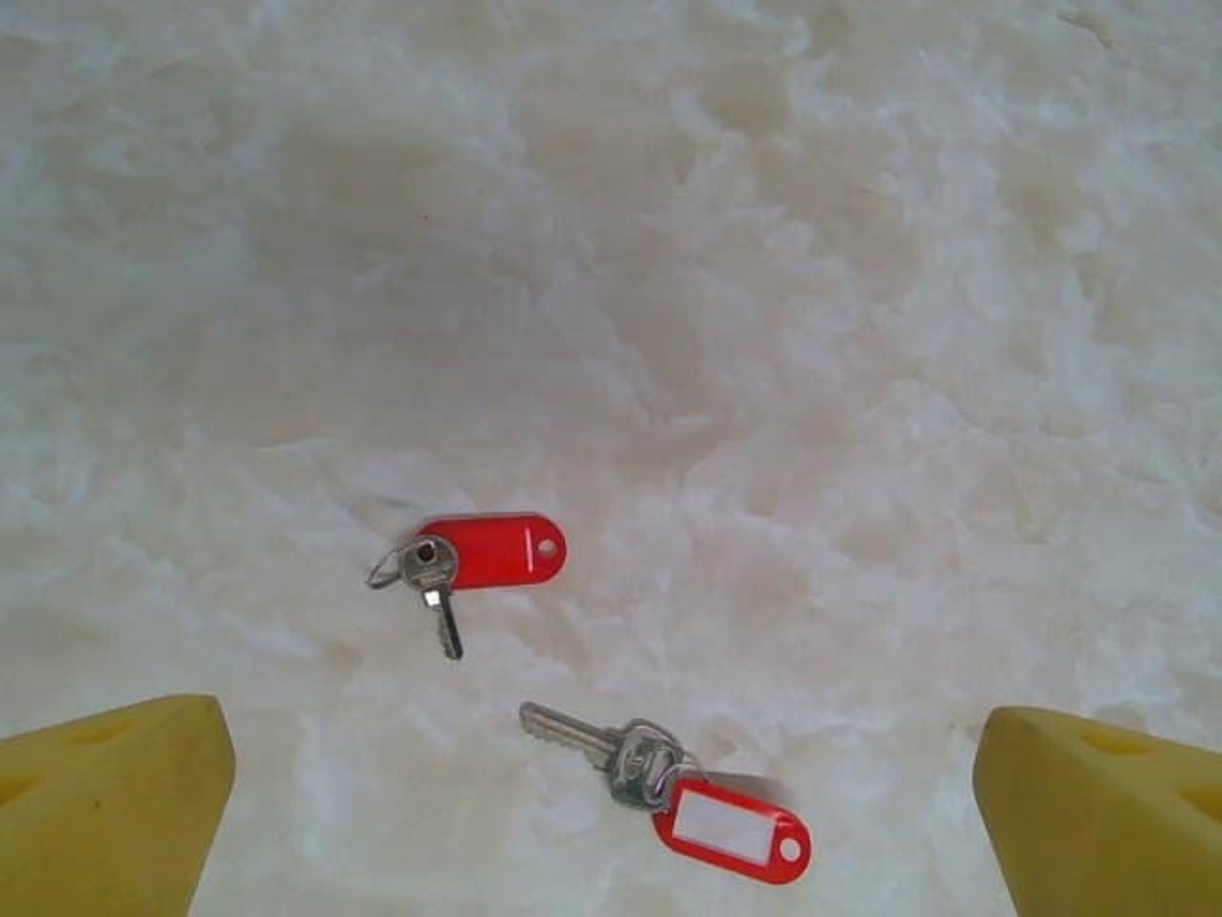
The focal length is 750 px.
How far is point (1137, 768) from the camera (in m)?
0.072
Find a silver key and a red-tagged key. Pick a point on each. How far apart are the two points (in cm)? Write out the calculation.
Silver key: at (638, 755), depth ≈ 23.6 cm
Red-tagged key: at (728, 830), depth ≈ 23.1 cm
Gap in the image plane ≈ 3.5 cm
Depth gap = 23.6 − 23.1 = 0.5 cm
Distance = √(gap in the image plane² + depth gap²) = √(3.5² + 0.5²) = 3.5 cm
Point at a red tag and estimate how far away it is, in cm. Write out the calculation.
Position in the image: (503, 549)
Opposite edges: (492, 517), (496, 585)
Size in the image = √((496 − 492)² + (585 − 517)²) = 68 px
Physical size ≈ 2.2 cm
Depth = focal length × physical size ÷ size in the image = 750 × 2.2 ÷ 68 = 24.3 cm
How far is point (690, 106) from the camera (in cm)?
28.9
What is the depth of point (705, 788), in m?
0.235
